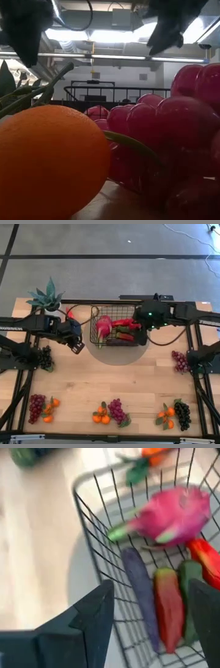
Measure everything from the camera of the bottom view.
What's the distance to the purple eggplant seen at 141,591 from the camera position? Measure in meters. It's about 0.30 meters away.
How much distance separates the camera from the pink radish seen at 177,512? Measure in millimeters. Roughly 269 millimeters from the viewpoint.
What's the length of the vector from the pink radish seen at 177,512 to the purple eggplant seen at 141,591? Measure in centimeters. About 13 centimeters.
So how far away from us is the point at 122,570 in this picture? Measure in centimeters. 34 centimeters from the camera.
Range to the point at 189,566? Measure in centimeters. The camera is 29 centimeters from the point at 189,566.
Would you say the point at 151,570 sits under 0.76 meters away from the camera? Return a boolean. True
